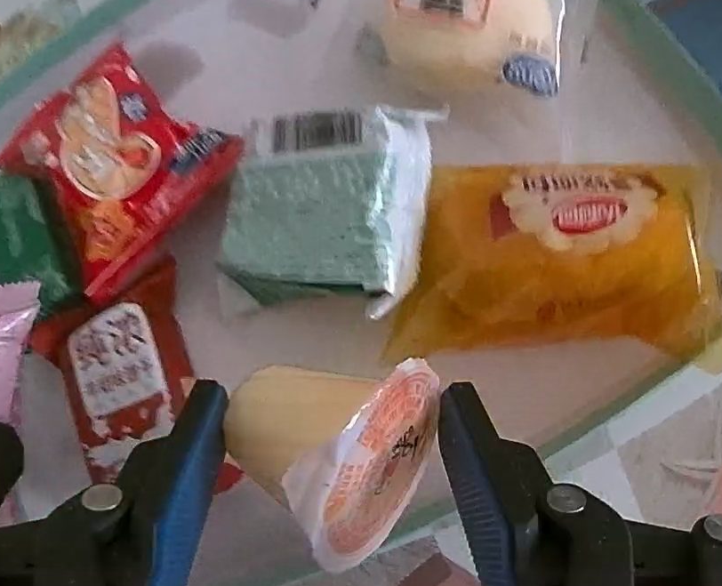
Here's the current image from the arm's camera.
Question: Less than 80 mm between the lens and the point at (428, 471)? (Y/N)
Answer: N

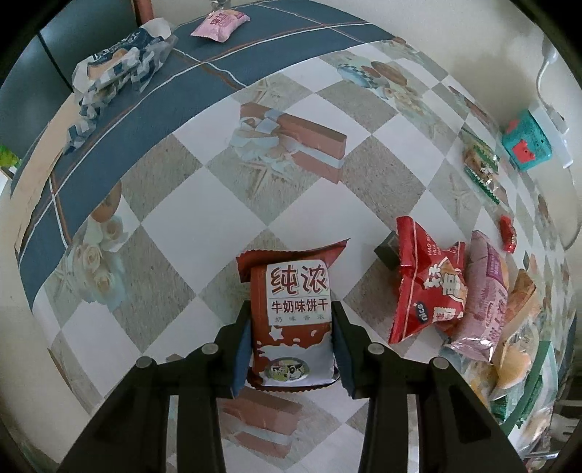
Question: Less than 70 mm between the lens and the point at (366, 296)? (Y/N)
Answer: N

